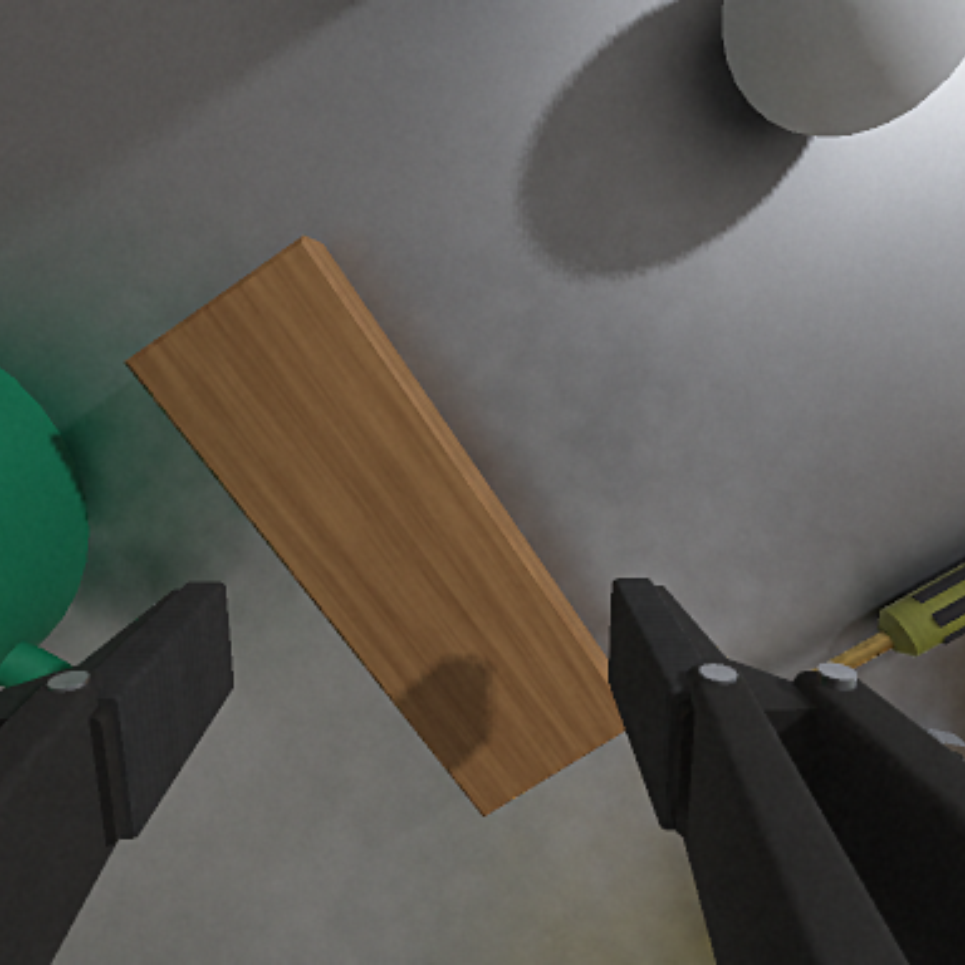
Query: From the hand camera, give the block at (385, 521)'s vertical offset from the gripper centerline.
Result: Up 1.5 cm.
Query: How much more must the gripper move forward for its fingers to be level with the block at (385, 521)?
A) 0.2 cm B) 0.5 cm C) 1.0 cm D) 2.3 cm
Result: D
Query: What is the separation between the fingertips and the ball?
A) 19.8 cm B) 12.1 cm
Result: B
